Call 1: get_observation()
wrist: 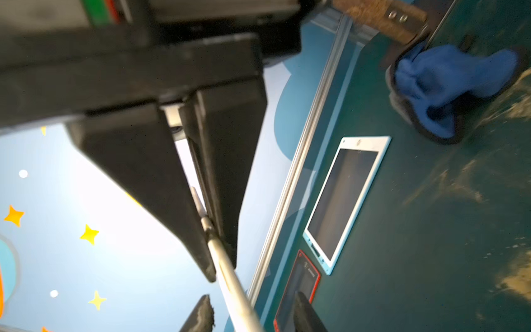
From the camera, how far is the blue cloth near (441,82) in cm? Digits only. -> 28.3
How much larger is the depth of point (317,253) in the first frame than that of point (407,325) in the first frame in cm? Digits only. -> 23.8
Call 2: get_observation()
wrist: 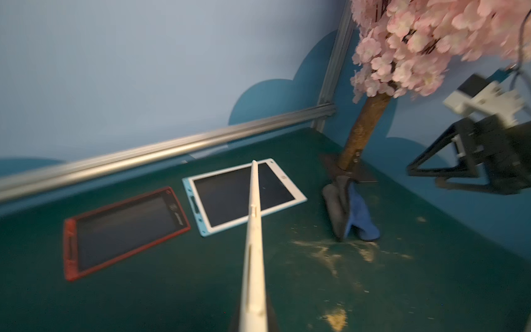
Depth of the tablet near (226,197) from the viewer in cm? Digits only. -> 50.4
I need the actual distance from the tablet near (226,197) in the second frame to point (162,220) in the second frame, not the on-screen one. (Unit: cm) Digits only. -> 14.9
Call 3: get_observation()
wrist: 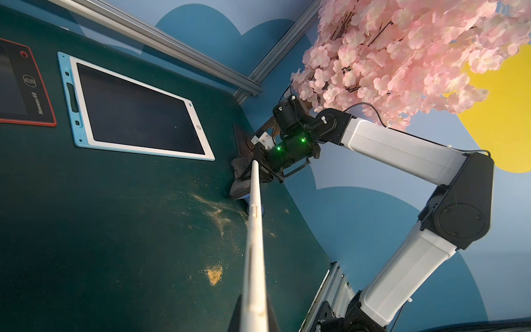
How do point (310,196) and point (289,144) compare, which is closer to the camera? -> point (289,144)
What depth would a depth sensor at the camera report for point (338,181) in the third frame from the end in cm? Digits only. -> 51.1
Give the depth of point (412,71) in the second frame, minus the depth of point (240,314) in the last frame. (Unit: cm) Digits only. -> 37.8
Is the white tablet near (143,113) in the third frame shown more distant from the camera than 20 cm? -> Yes
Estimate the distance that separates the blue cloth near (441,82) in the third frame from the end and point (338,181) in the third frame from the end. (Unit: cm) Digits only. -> 27.0
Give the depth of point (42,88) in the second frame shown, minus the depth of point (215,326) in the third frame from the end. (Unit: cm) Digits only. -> -29.6
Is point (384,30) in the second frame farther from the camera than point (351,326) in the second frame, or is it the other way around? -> point (384,30) in the second frame
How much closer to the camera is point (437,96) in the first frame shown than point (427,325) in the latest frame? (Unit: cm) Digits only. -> 36.1
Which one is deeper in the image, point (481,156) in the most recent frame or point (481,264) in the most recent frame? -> point (481,264) in the most recent frame
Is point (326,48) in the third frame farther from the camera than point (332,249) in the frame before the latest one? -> Yes
